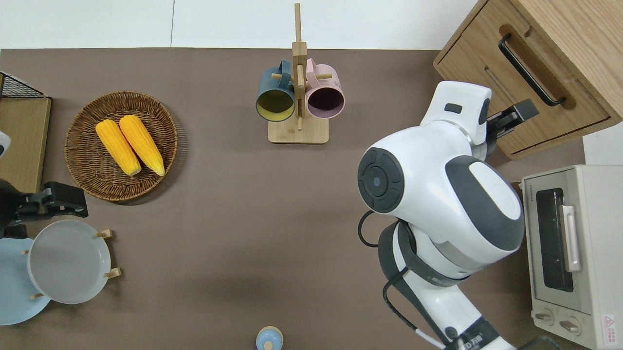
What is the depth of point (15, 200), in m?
0.405
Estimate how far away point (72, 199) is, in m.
0.458
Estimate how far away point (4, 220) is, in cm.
39.4
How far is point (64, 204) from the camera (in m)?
0.449
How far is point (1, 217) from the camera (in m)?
0.388
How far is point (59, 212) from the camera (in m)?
0.464
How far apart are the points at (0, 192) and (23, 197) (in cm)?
3.4
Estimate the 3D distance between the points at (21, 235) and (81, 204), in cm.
12.3
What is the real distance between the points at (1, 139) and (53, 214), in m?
0.137
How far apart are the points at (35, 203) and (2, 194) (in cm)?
4.3
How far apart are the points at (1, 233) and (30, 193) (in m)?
0.080
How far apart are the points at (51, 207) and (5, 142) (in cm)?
12.8
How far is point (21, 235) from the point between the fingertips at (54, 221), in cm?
4.4
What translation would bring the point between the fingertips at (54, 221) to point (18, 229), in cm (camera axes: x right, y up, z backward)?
-4.0, -1.0, 1.9
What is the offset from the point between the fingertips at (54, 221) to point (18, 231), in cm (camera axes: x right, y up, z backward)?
-3.8, -1.2, 2.0
